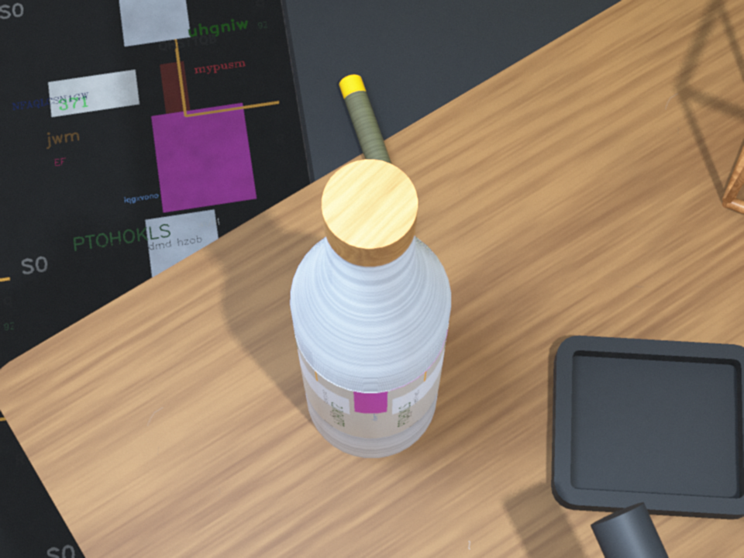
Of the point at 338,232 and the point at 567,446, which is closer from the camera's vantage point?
the point at 338,232

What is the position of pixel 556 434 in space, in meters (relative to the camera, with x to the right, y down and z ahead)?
(0.083, 0.070, 0.656)

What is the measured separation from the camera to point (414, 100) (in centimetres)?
72.5

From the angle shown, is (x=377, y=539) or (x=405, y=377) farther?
(x=377, y=539)

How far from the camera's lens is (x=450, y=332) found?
2.247ft

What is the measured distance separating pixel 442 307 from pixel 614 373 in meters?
0.168

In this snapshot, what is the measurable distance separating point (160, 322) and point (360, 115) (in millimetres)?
138

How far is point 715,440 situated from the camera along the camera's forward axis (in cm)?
66.4

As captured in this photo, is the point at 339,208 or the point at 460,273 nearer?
the point at 339,208

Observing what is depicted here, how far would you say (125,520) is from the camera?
65.6 cm

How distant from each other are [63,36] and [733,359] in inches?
51.14

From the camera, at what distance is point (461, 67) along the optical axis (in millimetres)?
731

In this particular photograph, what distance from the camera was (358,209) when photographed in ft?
1.498

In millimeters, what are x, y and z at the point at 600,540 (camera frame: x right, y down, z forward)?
(84, 96, 537)

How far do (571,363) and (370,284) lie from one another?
207mm

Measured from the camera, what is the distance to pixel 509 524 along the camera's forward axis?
0.655 metres

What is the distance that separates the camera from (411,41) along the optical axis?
73.6cm
